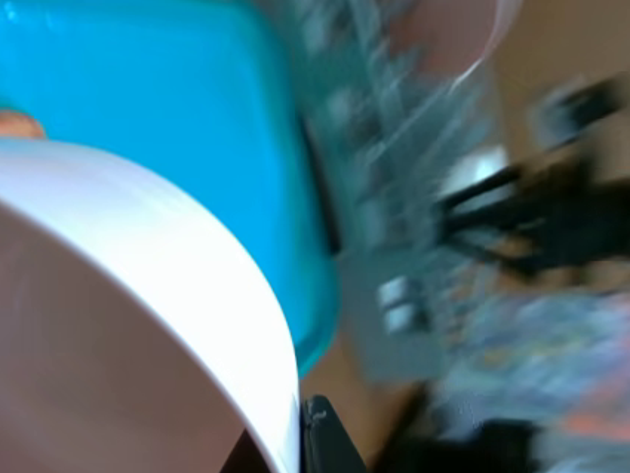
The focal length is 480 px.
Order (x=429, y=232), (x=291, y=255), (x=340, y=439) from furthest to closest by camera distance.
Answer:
1. (x=429, y=232)
2. (x=291, y=255)
3. (x=340, y=439)

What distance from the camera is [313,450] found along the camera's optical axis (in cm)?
6.8

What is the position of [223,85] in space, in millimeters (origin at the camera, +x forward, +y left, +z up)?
(349, 67, 110)

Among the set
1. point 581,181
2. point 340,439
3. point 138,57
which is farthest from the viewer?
point 581,181

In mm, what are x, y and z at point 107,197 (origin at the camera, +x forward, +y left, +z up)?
(75, 33, 6)

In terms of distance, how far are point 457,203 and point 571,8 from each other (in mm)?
598

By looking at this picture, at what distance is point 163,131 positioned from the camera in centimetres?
29.7

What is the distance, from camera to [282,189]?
0.402 m

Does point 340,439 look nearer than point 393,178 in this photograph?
Yes

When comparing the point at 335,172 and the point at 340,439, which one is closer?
the point at 340,439

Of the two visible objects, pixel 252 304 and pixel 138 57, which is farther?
pixel 138 57

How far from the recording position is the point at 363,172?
0.432 m

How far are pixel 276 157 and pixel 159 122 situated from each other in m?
0.122

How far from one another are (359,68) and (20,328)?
33.6cm

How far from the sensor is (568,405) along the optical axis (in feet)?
4.106

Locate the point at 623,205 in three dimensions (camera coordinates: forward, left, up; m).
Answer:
(0.310, -0.194, 0.020)

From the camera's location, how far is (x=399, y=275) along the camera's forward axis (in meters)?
0.464

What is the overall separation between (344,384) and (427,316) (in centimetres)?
10.5

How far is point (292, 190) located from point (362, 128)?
0.080 m

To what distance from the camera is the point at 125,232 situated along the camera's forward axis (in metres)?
0.070

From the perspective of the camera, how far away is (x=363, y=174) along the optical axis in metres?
0.432

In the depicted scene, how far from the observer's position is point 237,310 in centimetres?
8.2

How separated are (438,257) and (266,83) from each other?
0.700 feet
